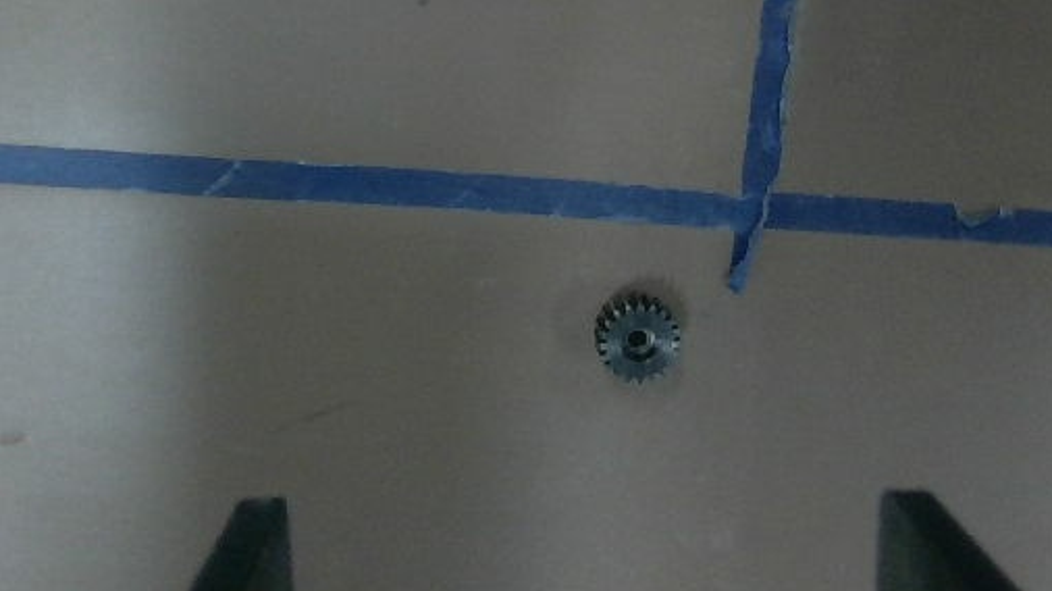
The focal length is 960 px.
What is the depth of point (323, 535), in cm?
26.4
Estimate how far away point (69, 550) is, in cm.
26.1
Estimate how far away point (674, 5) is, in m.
0.248
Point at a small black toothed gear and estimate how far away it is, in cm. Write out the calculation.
Pixel: (637, 336)
Edge pixels: (637, 294), (637, 381)
Apparent span = 381 - 294 = 87 px
Actual span ≈ 2.3 cm
Depth = focal length × actual span / apparent span = 960 × 2.3 / 87 = 25.4 cm
